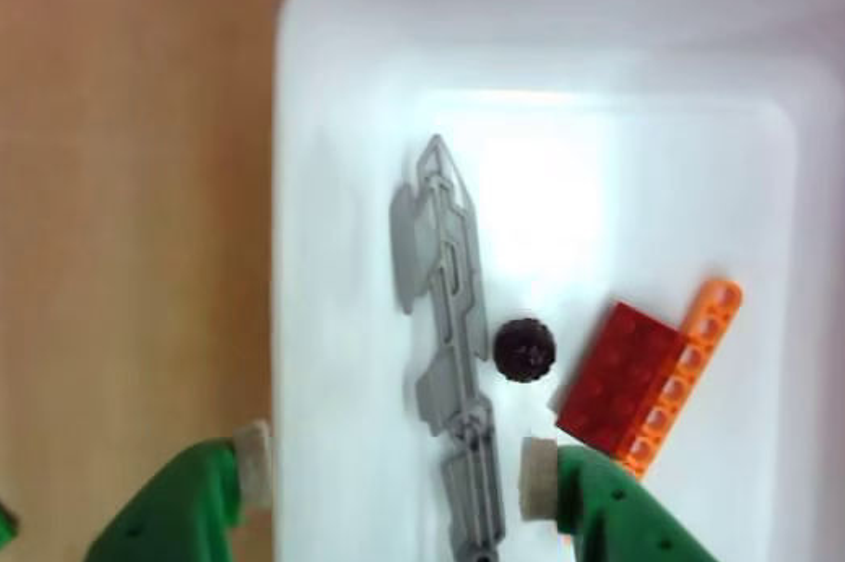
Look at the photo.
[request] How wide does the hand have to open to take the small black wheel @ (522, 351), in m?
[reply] 0.021 metres
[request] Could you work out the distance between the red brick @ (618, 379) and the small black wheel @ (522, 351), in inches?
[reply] 1.4 inches
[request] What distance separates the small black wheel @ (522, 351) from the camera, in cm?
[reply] 19.2 centimetres
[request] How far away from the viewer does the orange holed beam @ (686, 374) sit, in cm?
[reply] 19.5 centimetres
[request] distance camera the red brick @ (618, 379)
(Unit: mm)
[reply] 195 millimetres
